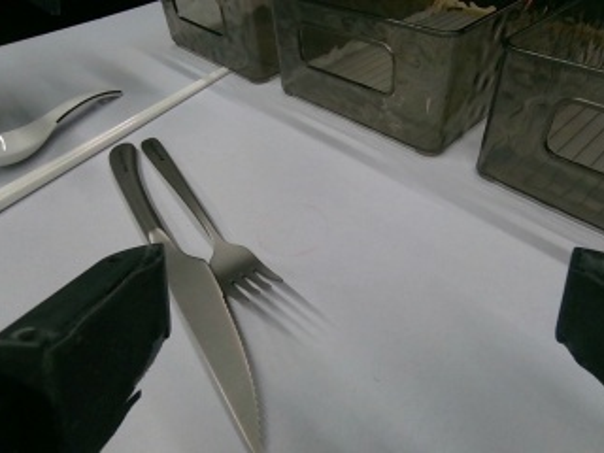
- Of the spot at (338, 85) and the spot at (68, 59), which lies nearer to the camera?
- the spot at (338, 85)
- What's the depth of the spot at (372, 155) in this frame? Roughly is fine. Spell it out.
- twenty-six centimetres
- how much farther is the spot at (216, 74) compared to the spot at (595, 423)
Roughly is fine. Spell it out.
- twenty-three centimetres
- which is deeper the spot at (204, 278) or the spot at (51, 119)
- the spot at (51, 119)
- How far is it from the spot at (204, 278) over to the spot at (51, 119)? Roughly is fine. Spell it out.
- twenty-two centimetres
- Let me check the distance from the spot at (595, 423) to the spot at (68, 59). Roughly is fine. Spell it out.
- fifty-one centimetres
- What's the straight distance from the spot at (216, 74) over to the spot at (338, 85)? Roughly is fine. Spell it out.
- fourteen centimetres
